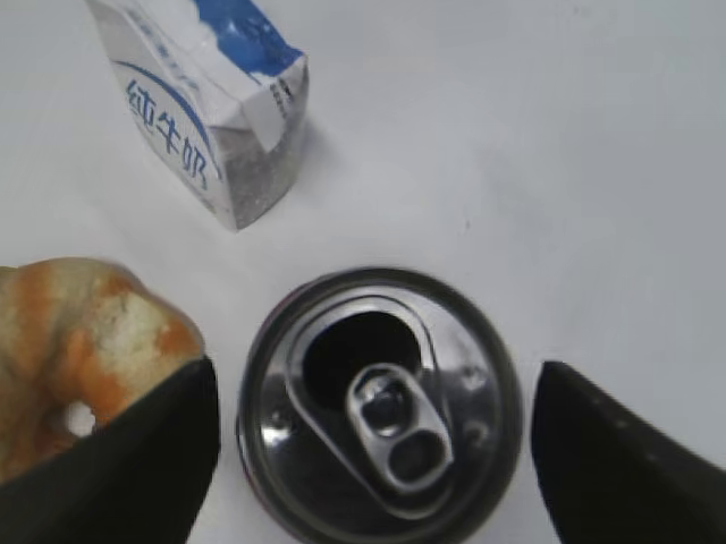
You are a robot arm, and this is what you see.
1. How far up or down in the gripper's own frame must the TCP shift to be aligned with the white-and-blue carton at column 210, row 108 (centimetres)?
5.4cm up
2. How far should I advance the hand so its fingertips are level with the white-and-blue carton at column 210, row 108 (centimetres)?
8.1cm
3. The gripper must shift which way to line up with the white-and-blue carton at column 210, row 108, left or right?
left
